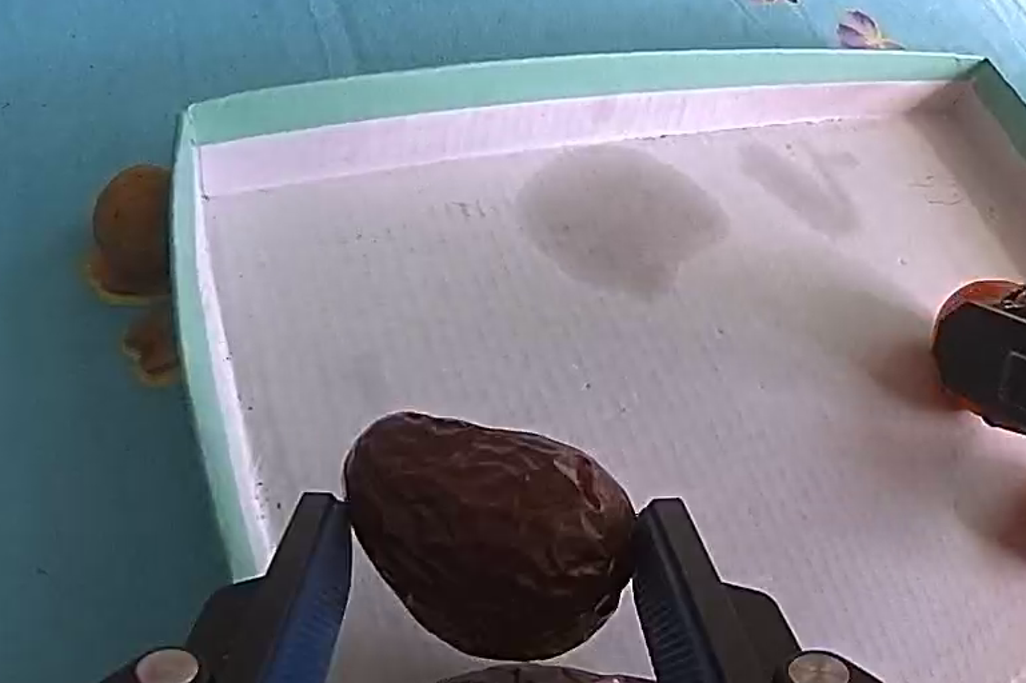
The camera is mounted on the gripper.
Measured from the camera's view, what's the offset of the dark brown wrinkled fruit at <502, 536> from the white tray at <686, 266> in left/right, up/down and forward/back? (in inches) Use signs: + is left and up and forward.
2.0, -1.6, -4.2
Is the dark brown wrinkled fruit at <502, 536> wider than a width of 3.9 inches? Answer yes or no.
no
